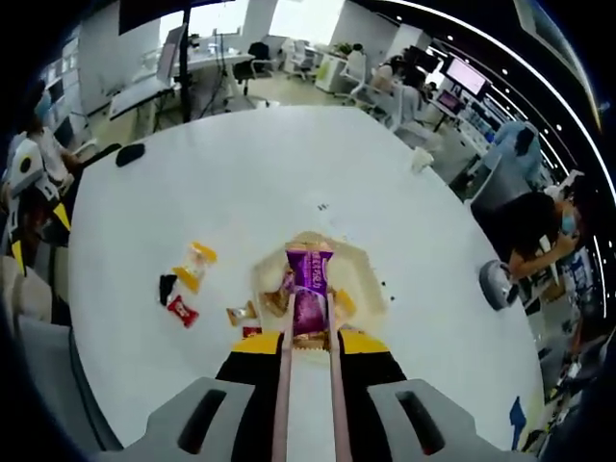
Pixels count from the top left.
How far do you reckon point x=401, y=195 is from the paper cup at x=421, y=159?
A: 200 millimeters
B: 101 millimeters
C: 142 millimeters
A
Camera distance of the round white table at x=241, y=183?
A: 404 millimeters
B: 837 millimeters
A
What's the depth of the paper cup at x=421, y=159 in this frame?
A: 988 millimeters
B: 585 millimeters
B
